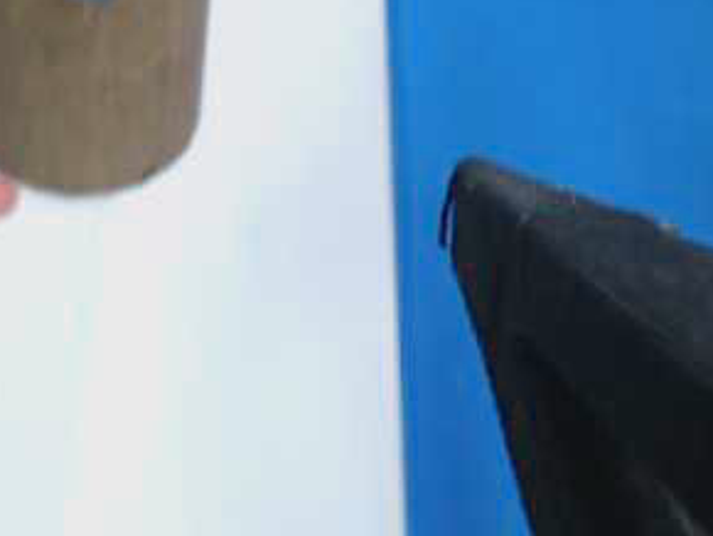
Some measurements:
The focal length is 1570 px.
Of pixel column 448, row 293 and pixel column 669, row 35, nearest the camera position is pixel column 448, row 293.
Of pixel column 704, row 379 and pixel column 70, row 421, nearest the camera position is pixel column 704, row 379.
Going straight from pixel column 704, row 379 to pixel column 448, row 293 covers 0.336 m.
